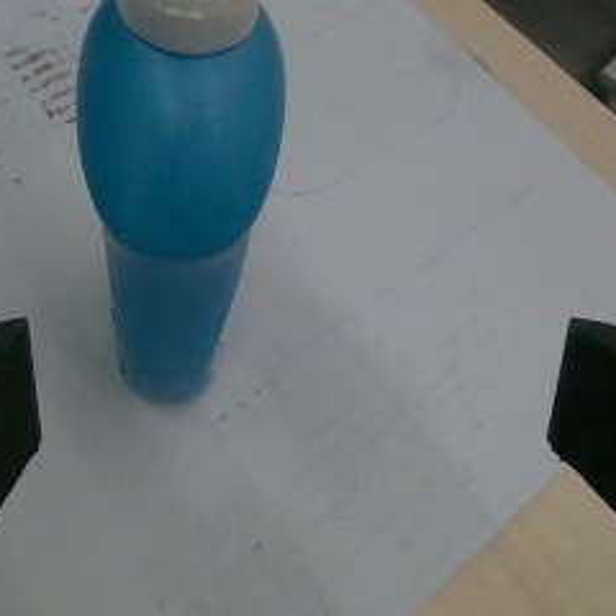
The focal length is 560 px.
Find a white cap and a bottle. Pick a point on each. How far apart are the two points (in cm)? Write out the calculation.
White cap: at (191, 26), depth ≈ 11.6 cm
Bottle: at (183, 83), depth ≈ 12.2 cm
Offset across the image ≈ 1.0 cm
Depth offset = 12.2 - 11.6 = 0.6 cm
Distance = sqrt(offset across the image^2 + depth offset^2) = sqrt(1.0^2 + 0.6^2) = 1.2 cm
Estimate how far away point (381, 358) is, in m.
0.291
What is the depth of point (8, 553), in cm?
23.2
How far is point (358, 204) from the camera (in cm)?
33.1
